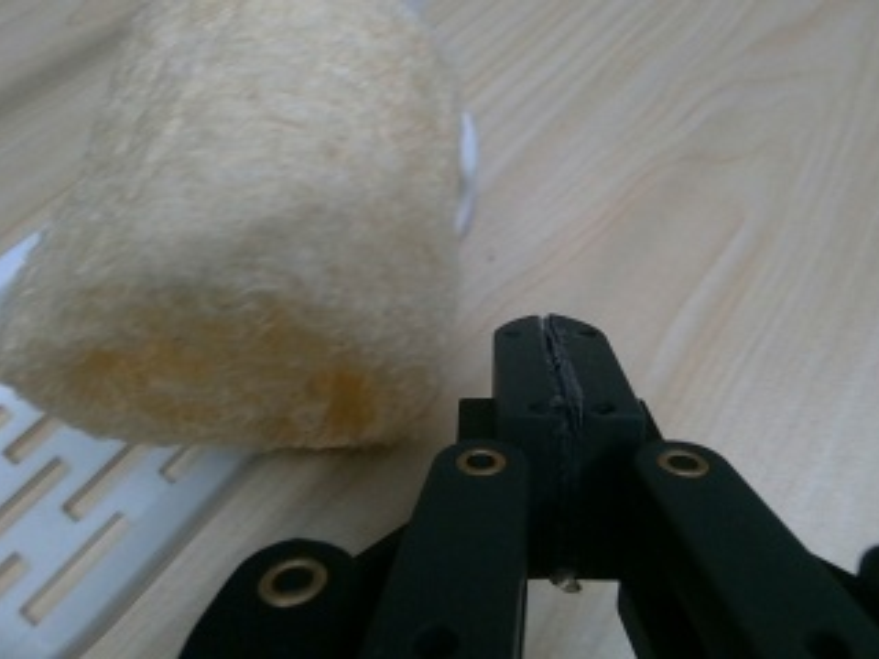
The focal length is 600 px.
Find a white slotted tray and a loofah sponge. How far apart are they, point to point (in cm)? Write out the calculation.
White slotted tray: pixel (53, 512), depth ≈ 11.6 cm
Loofah sponge: pixel (226, 314), depth ≈ 7.8 cm
Offset across the image ≈ 6.4 cm
Depth offset = 11.6 - 7.8 = 3.8 cm
Distance = √(offset across the image² + depth offset²) = √(6.4² + 3.8²) = 7.4 cm
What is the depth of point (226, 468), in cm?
12.2
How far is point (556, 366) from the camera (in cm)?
9.1
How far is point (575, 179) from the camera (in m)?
0.163
